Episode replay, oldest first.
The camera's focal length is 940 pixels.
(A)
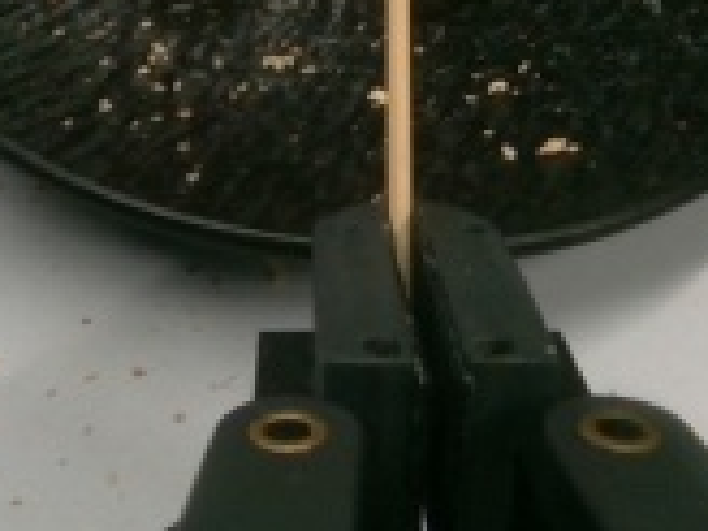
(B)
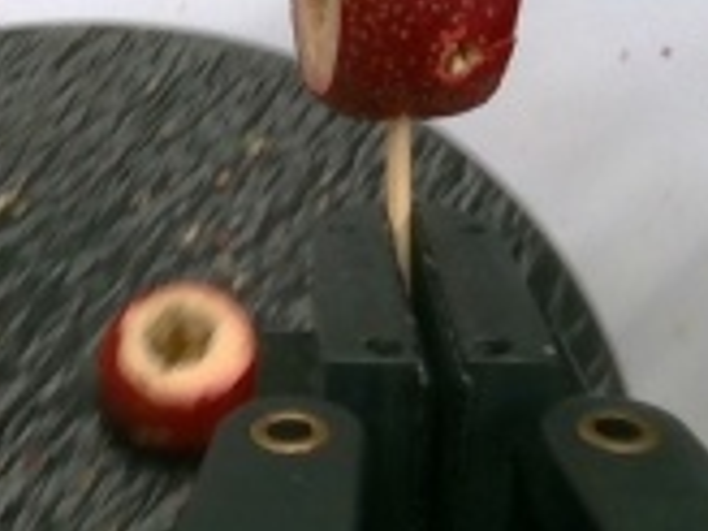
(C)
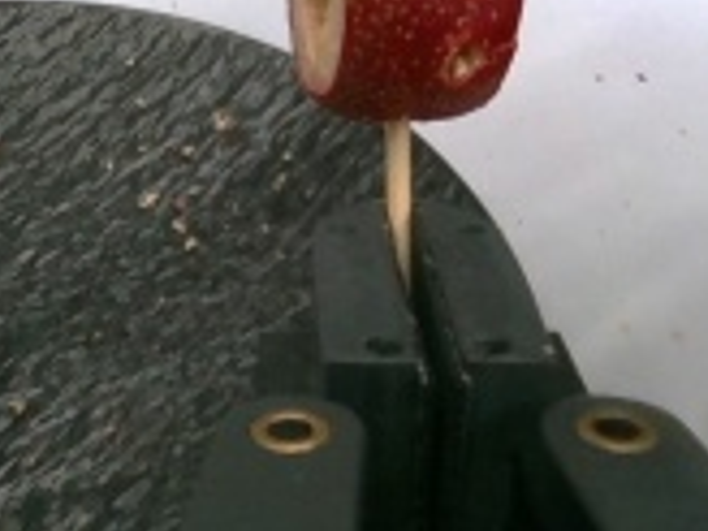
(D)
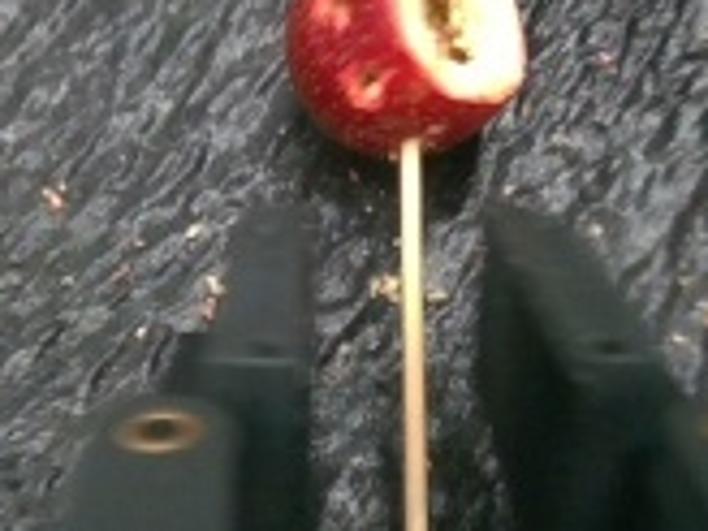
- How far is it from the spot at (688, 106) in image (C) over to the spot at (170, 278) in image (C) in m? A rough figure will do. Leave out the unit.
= 0.18
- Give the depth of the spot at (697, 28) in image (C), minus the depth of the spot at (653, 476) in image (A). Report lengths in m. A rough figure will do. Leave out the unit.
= 0.27
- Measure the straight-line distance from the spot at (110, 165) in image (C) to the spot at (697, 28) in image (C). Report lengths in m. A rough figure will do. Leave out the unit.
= 0.22
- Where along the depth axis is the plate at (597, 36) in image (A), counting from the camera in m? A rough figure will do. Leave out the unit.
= 0.20
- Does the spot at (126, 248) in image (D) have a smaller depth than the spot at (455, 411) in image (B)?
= No
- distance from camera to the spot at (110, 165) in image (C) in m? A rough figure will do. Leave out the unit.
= 0.22
